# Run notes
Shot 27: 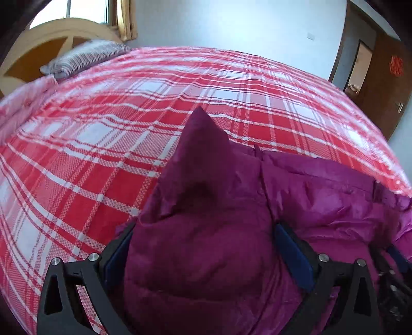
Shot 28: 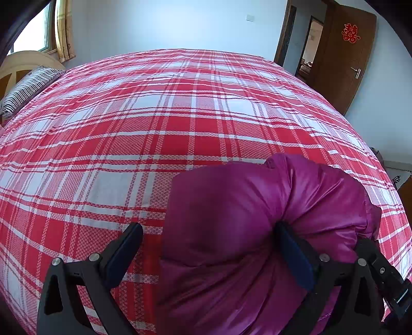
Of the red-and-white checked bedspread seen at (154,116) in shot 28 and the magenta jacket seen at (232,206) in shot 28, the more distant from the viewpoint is the red-and-white checked bedspread.
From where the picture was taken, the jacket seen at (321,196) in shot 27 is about 105 millimeters away.
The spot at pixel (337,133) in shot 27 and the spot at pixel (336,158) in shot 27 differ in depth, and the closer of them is the spot at pixel (336,158) in shot 27.
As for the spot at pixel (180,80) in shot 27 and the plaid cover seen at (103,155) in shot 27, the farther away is the spot at pixel (180,80) in shot 27.
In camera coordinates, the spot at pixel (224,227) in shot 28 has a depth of 94 millimeters.
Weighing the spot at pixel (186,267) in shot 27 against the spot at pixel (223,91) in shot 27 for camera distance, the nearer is the spot at pixel (186,267) in shot 27.
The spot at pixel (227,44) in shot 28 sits 1373 millimeters from the camera.
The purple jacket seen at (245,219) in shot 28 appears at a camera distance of 97 millimeters.
